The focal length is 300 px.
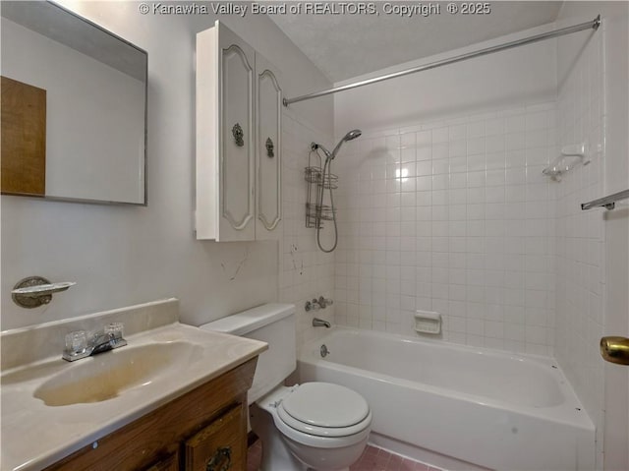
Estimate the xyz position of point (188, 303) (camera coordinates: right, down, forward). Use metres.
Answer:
(-0.54, 0.29, 1.29)

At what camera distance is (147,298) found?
1.13m

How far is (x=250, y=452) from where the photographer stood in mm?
1694

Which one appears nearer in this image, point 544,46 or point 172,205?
point 172,205

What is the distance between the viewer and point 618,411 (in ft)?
3.38

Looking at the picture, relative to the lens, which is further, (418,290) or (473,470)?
(418,290)

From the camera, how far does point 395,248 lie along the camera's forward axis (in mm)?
2334

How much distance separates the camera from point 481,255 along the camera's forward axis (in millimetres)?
2055

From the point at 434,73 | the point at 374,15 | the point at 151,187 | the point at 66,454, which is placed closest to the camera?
the point at 66,454

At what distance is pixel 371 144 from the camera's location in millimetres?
2428

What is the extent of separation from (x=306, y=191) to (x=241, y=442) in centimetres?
157

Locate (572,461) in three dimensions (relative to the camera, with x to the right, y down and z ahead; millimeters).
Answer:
(1085, 950, 1258)

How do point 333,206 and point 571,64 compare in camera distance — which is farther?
point 333,206

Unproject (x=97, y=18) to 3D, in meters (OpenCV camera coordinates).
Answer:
(-0.72, -0.73, 1.00)

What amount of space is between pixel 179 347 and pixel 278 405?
608 mm

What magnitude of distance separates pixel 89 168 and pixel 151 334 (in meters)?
0.60

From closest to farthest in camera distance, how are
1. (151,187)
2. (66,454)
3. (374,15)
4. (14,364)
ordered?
(66,454), (14,364), (151,187), (374,15)

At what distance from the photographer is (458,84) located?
214cm

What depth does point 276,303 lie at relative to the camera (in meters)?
1.77

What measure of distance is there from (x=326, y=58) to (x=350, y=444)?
2.35 m

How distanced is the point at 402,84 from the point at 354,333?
199cm

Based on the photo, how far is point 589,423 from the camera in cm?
125

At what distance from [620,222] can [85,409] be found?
64.7 inches
